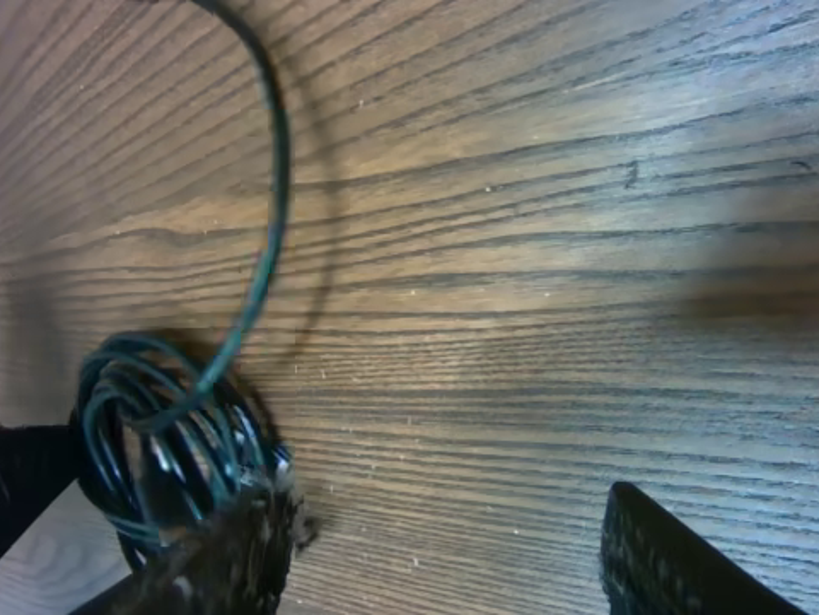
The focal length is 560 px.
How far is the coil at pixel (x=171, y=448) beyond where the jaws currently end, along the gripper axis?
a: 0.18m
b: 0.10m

b

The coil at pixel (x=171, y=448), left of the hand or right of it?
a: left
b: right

a

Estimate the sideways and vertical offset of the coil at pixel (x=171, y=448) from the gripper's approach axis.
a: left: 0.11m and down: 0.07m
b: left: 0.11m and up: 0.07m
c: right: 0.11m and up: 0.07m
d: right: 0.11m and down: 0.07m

a

